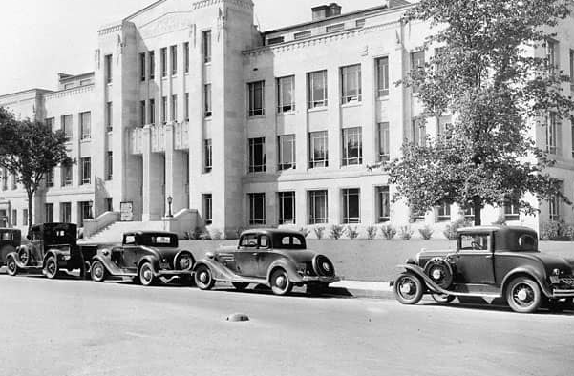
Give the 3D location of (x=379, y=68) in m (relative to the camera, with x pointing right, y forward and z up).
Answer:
(4.97, 38.99, 6.43)

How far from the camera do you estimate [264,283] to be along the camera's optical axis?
2038 centimetres

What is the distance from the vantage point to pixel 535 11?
19980 millimetres

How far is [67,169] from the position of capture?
54.9 m

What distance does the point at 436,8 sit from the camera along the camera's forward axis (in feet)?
68.7

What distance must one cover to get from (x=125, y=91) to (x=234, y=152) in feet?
33.3

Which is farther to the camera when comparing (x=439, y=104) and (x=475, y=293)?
(x=439, y=104)

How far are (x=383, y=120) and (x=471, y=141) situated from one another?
18.8 m

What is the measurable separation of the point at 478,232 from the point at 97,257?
515 inches

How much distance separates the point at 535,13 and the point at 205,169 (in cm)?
2810

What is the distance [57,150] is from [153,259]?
3079 centimetres

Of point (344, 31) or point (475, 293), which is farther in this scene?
point (344, 31)

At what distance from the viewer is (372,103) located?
38853 mm

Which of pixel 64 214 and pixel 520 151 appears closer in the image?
pixel 520 151

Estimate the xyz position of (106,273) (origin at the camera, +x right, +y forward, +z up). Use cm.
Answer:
(-597, 2423, -282)

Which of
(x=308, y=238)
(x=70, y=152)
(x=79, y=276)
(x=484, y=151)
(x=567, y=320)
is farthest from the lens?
(x=70, y=152)

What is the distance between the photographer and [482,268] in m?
15.9

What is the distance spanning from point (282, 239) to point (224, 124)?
2447 cm

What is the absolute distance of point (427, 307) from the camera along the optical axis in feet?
53.0

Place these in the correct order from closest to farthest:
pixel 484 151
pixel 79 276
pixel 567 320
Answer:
pixel 567 320 < pixel 484 151 < pixel 79 276

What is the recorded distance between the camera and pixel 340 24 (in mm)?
43246

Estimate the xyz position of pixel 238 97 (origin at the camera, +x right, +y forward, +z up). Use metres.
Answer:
(-2.99, 44.59, 5.53)

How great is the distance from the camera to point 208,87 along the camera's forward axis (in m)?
45.4
